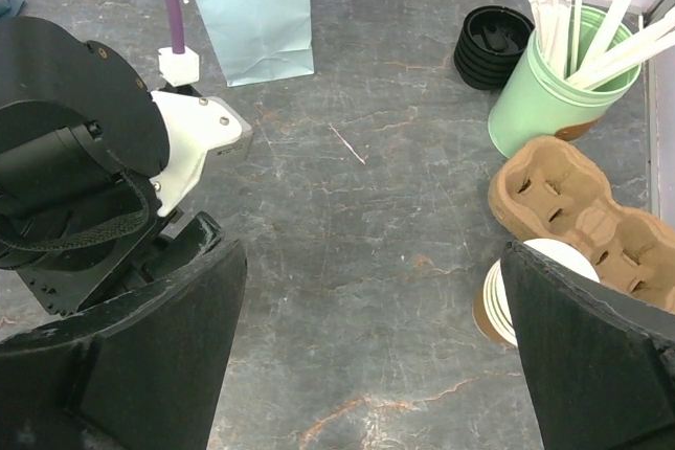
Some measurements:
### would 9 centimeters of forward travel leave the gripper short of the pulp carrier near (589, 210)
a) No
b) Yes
b

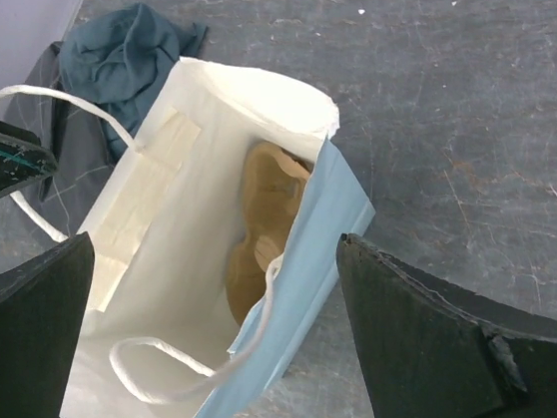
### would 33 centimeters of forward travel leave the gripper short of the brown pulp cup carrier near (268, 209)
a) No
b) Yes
a

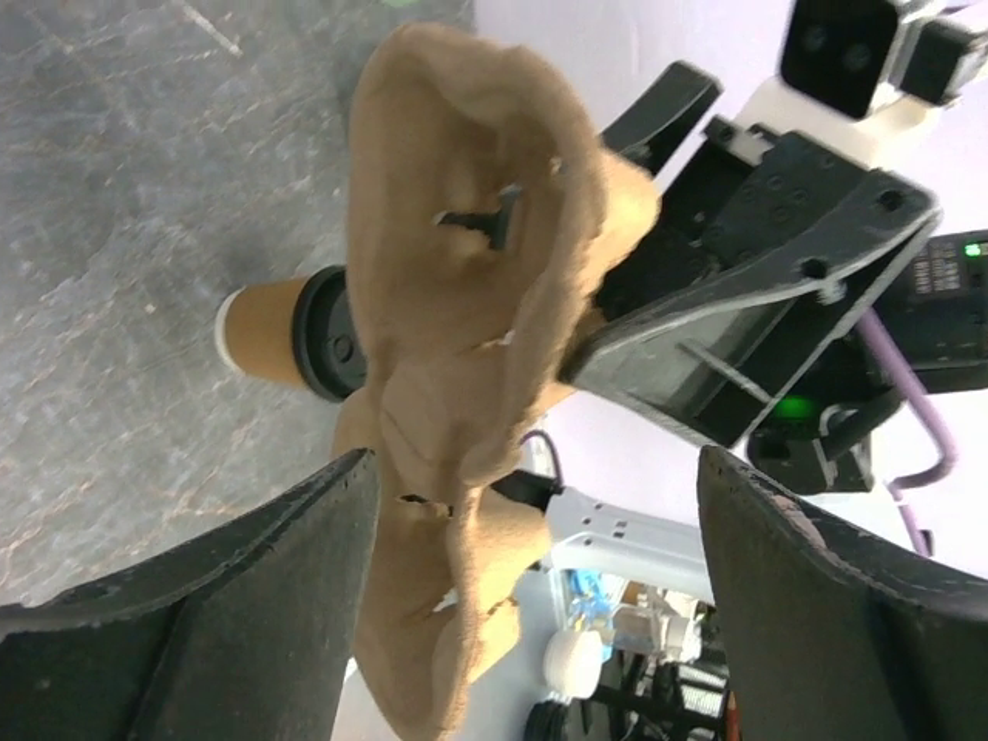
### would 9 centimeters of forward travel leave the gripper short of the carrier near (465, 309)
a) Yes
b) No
b

